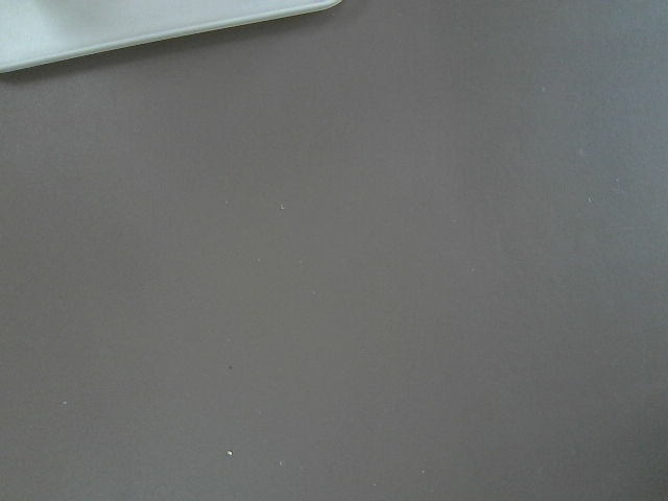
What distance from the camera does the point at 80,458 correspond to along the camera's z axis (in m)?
0.348

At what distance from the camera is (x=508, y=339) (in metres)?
0.346

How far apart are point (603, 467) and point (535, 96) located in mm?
269

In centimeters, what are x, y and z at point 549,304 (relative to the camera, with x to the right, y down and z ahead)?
(15.3, 3.6, 34.7)

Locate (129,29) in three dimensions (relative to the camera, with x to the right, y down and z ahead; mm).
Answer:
(-151, -165, 358)

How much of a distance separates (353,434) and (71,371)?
0.685ft

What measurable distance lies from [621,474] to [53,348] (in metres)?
0.416

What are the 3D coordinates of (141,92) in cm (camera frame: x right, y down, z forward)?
(-14.4, -12.0, 36.1)

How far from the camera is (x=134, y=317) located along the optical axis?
35.3 centimetres

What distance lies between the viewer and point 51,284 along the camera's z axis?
0.355 metres

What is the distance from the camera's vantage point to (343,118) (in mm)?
357

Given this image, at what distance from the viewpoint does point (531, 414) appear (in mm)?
343

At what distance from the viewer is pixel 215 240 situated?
1.163 ft

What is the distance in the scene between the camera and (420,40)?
1.176 ft

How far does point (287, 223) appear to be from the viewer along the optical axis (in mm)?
354

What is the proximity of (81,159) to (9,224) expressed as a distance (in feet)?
0.237

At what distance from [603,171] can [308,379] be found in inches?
10.25

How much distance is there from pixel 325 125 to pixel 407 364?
0.183 meters
